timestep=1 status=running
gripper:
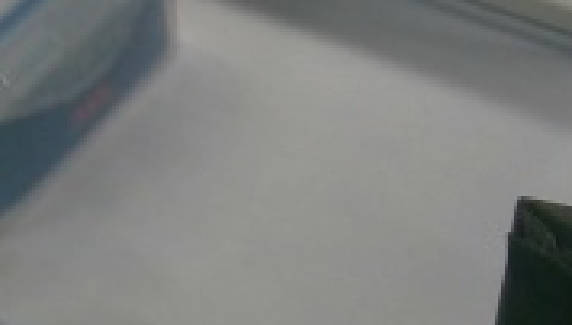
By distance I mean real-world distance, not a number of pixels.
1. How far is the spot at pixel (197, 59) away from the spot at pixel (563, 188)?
About 0.128 m.
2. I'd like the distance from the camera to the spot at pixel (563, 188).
Approximately 0.228 m.
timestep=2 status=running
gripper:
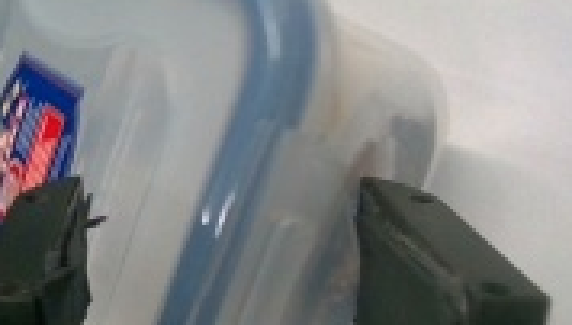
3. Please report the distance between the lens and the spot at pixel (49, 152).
Roughly 0.156 m from the viewpoint.
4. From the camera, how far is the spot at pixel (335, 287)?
Looks like 0.118 m.
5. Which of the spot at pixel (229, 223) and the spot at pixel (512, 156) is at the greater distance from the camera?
That would be the spot at pixel (512, 156).
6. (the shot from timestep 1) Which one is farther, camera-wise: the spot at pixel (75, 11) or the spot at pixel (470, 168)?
I think the spot at pixel (470, 168).
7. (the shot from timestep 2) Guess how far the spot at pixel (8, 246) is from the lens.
Close to 0.077 m.
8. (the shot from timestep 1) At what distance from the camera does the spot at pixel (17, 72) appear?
It's 0.171 m away.
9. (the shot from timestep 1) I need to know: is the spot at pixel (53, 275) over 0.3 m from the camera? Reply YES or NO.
NO
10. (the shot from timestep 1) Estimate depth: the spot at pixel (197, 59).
Roughly 0.258 m.
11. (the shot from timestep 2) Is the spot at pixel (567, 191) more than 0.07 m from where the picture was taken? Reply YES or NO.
YES
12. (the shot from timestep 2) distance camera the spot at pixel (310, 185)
I'd say 0.101 m.
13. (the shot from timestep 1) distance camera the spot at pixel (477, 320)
It's about 0.200 m away.
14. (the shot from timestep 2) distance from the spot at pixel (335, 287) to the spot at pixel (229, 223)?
About 0.032 m apart.
